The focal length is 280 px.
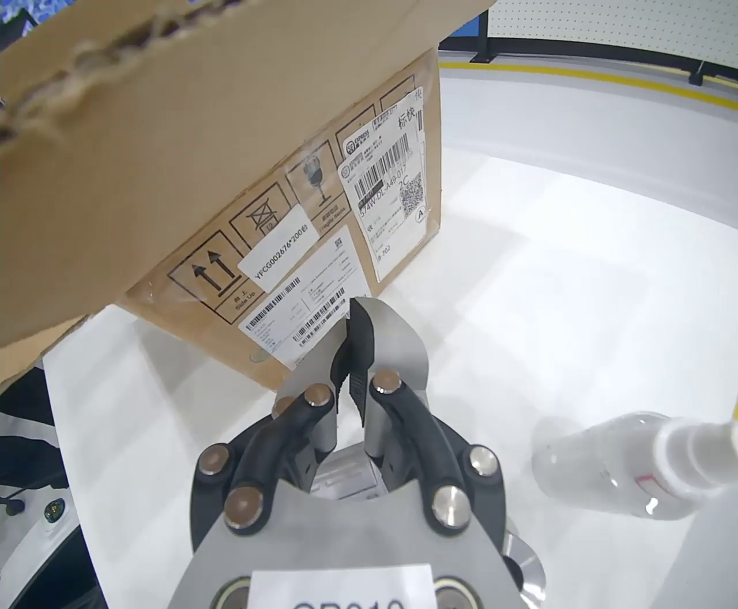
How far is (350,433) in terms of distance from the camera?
217 mm

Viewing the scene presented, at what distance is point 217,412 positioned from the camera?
255 mm

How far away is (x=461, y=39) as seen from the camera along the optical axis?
6.108 feet

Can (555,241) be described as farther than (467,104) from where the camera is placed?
No

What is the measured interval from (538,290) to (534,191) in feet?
0.433

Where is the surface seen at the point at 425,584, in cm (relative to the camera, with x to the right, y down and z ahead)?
(1.2, 5.2, 4.8)

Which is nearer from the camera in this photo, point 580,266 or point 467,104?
point 580,266

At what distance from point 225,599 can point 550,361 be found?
0.230 meters

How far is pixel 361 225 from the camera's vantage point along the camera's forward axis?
0.631ft

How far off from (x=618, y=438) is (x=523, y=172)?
0.308m

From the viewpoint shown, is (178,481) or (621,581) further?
(178,481)

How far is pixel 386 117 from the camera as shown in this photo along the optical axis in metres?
0.156

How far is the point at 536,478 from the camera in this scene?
0.567 ft

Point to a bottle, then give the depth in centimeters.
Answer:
[610, 471], 10.3 centimeters

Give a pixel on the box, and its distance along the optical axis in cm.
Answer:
(276, 219), 14.2 cm

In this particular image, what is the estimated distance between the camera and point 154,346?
12.55 inches

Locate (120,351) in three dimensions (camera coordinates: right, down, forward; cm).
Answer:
(-29.5, 6.2, 33.0)

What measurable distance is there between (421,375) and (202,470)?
63mm

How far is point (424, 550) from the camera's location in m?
0.053
